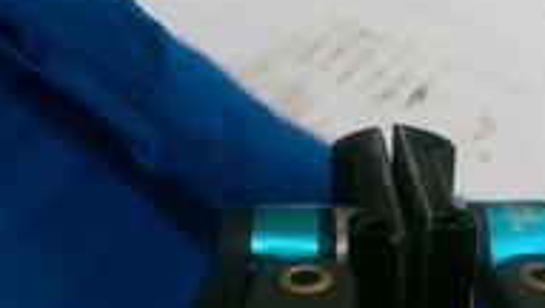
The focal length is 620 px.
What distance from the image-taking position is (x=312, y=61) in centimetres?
28.6

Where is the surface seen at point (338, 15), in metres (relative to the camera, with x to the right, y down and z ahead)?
(0.034, -0.069, 0.314)

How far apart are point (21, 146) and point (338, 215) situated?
18.0 centimetres

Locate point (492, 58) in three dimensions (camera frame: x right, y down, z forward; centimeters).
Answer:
(10.5, -4.6, 29.1)

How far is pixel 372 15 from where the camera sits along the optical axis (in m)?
0.314

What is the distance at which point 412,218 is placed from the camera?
3.59 inches

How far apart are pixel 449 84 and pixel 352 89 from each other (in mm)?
45

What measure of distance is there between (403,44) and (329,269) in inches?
9.51

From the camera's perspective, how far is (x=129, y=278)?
0.197 m

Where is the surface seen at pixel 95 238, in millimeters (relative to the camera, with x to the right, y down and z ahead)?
(-58, 28, 209)

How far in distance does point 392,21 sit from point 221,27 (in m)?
0.085

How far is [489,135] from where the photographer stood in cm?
25.1

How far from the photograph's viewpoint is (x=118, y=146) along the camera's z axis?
0.240 metres

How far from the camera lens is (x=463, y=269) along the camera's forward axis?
0.081 metres

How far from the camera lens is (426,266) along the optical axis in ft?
0.272

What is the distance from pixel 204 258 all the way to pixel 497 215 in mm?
132

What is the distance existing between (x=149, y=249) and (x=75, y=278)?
2.4 cm

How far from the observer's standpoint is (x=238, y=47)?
294 mm
